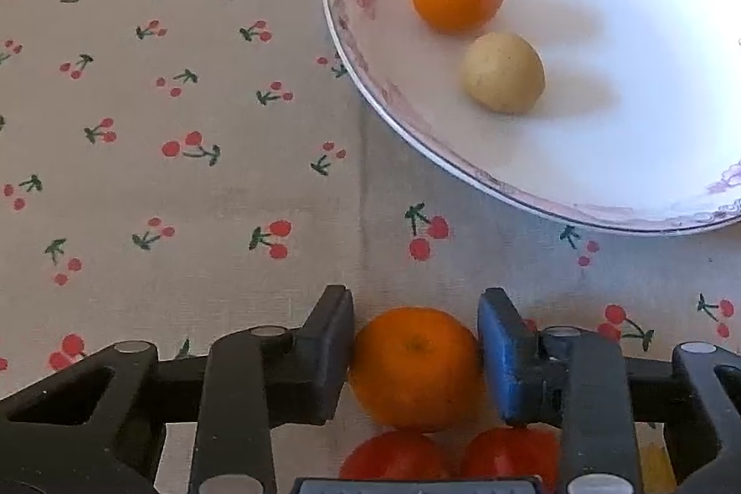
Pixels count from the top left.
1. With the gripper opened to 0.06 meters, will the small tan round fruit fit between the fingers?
Yes.
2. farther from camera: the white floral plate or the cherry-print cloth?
The white floral plate.
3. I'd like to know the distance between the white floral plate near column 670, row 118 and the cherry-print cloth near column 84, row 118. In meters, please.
0.208 meters.
